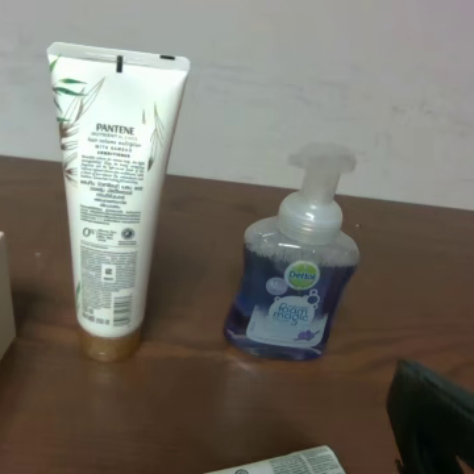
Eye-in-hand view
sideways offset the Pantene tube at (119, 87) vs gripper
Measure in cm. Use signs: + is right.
-3.3
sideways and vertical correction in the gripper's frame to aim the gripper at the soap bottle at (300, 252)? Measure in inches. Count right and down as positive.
(3.1, 2.2)
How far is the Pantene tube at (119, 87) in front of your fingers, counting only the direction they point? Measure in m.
0.169
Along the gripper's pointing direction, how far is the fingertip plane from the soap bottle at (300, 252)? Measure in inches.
7.1
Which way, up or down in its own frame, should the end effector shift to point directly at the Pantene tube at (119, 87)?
up
